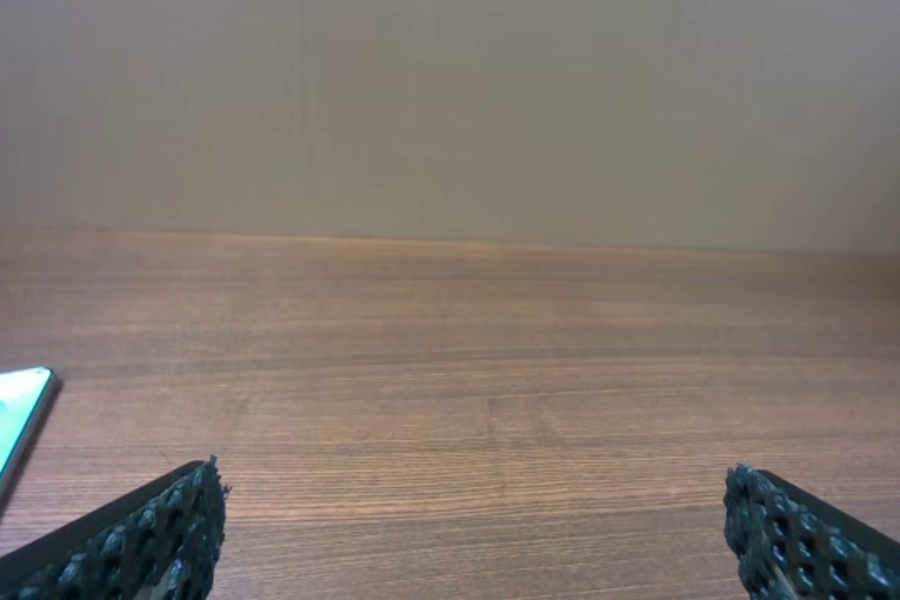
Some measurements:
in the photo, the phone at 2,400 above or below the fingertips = Above.
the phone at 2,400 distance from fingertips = 38 cm.
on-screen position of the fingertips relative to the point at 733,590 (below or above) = Above.
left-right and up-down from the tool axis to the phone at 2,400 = Left by 30 cm, down by 13 cm.
